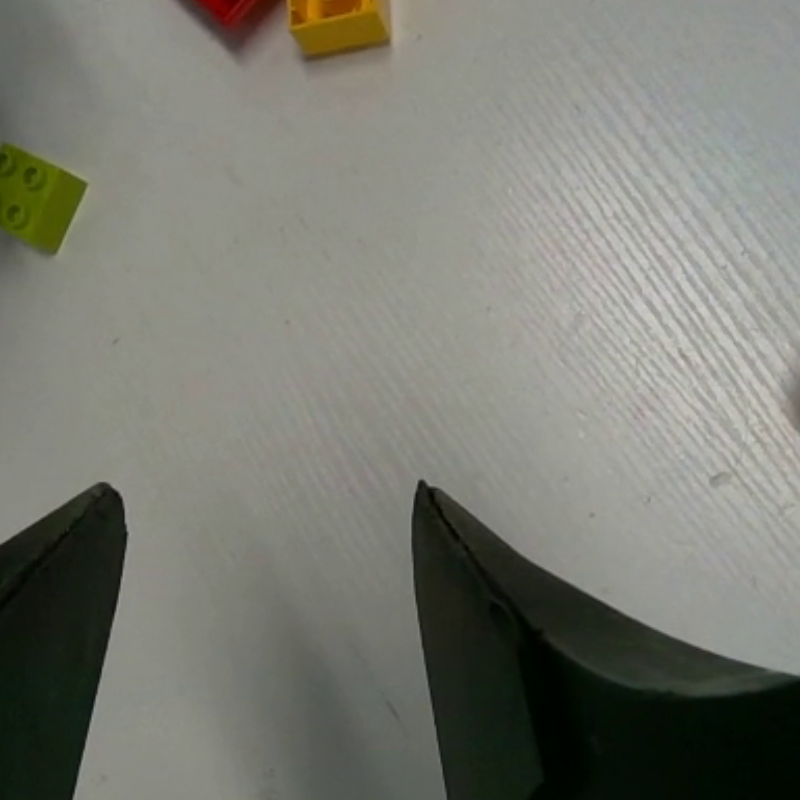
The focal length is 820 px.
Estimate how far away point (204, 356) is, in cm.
30.8
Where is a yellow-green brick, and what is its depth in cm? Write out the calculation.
Position in the image: (32, 198)
Edges: (10, 234), (45, 163)
Size in pixels = sqrt((45 - 10)^2 + (234 - 163)^2) = 79 px
Real size: about 3.1 cm
Depth = focal length * real size / size in pixels = 820 * 3.1 / 79 = 32.2 cm
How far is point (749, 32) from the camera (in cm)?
25.2
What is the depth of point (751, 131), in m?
0.25
